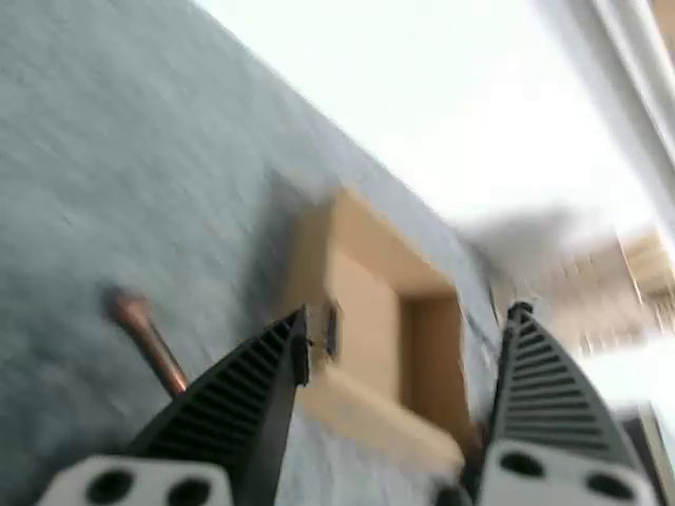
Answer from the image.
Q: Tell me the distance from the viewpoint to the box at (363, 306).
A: approximately 14.9 inches
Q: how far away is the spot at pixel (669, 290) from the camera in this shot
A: approximately 19.8 inches
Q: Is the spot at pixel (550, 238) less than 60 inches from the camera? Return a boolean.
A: true
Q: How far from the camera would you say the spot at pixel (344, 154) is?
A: approximately 17.8 inches
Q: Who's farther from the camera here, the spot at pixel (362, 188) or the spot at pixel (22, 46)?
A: the spot at pixel (362, 188)
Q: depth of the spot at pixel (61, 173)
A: approximately 9.4 inches
